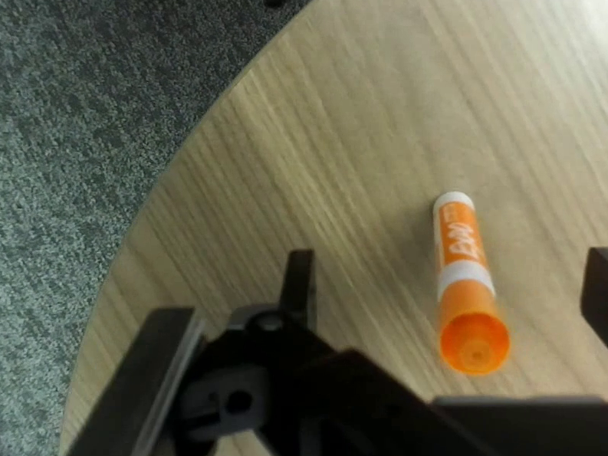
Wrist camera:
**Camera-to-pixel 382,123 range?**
About 24.8cm.

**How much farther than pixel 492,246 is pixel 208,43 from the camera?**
About 77.2cm.

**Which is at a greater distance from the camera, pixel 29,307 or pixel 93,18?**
Pixel 29,307.

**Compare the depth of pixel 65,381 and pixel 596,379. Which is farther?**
Pixel 65,381.

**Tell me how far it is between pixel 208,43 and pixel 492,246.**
About 88.2cm.

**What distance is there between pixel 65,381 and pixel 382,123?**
About 130.2cm.

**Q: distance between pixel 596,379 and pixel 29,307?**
About 127.6cm.

